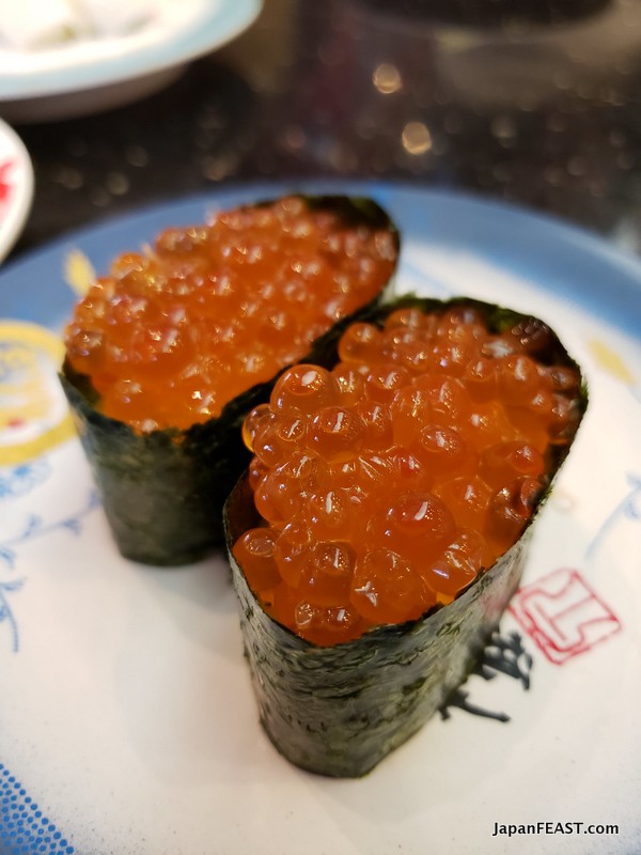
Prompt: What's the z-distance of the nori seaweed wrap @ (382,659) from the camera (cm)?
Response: about 11.0 cm

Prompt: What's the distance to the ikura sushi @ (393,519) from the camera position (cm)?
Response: about 11.1 cm

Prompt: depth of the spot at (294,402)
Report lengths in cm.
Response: about 12.1 cm

